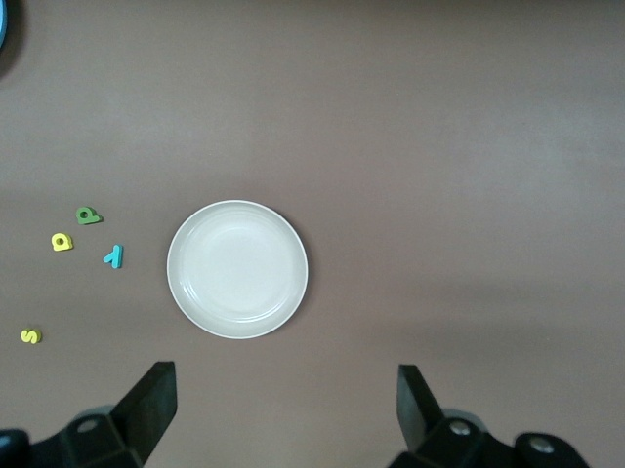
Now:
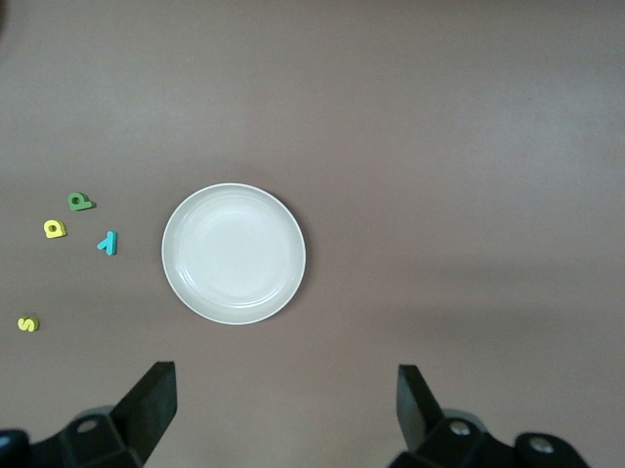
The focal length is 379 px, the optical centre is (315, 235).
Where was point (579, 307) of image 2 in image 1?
[574, 325]
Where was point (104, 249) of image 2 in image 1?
[109, 262]
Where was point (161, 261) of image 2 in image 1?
[166, 276]
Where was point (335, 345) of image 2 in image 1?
[335, 360]
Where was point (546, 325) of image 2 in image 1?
[542, 342]
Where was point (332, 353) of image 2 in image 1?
[332, 368]
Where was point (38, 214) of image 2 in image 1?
[46, 227]
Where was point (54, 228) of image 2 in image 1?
[61, 241]
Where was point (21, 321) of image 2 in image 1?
[25, 333]
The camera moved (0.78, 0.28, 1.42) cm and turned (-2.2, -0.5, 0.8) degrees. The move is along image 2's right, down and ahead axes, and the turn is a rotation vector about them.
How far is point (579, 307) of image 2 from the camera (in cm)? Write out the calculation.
In image 1: (574, 325)
Lens distortion: small
Corrected for the turn = (574, 325) rotated by (2.2, 0.5, -0.8) degrees = (578, 307)
Shift in x = 578 - 579 = -1 px, too small to triangulate
Depth by eye ≈ 53.6 cm
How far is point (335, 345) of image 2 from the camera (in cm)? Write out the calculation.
In image 1: (335, 360)
Lens distortion: small
Corrected for the turn = (335, 360) rotated by (2.2, 0.5, -0.8) degrees = (340, 344)
Shift in x = 340 - 335 = 5 px, too small to triangulate
Depth by eye ≈ 55.9 cm
